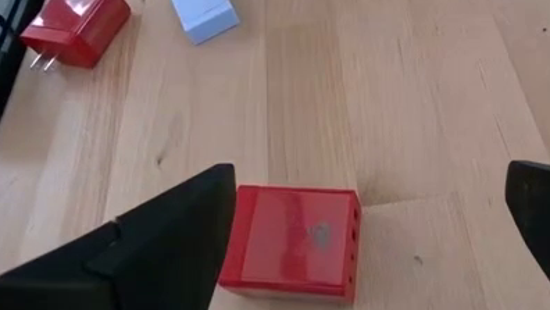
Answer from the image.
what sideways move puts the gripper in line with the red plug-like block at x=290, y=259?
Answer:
About 2.9 cm left, I think.
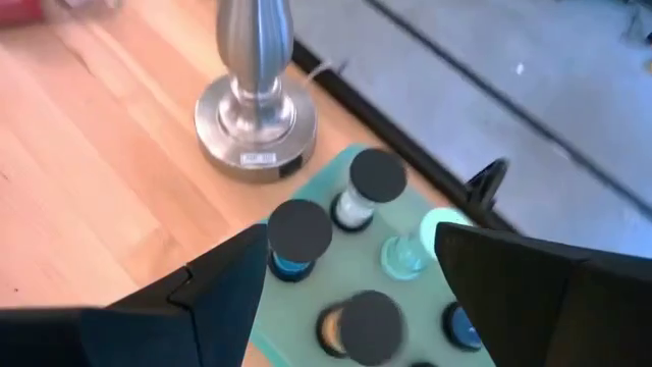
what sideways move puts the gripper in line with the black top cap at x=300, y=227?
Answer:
About 2.9 cm left, I think.
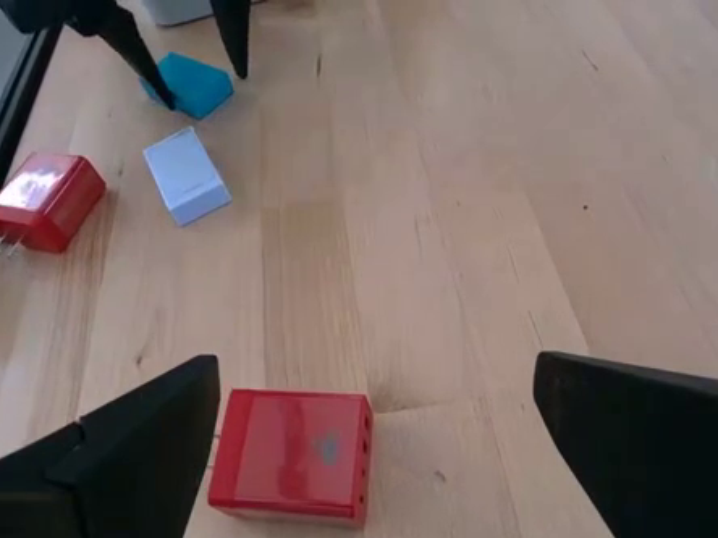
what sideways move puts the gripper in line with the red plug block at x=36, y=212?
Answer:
About 18.1 cm left, I think.
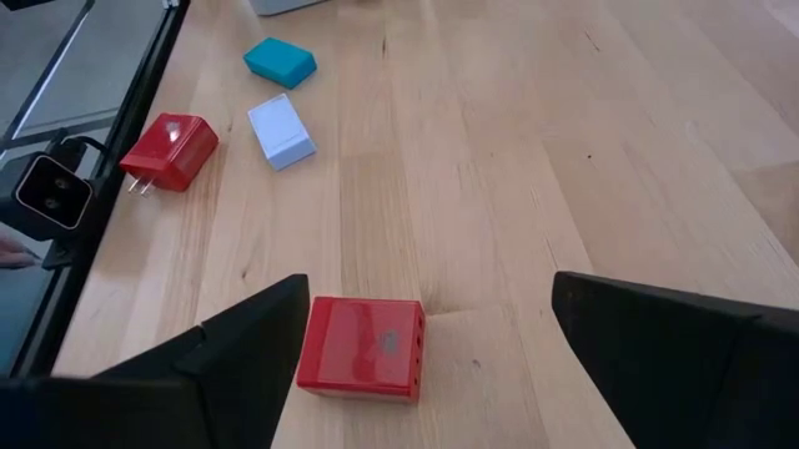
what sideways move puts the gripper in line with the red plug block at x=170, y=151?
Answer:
About 18.1 cm left, I think.
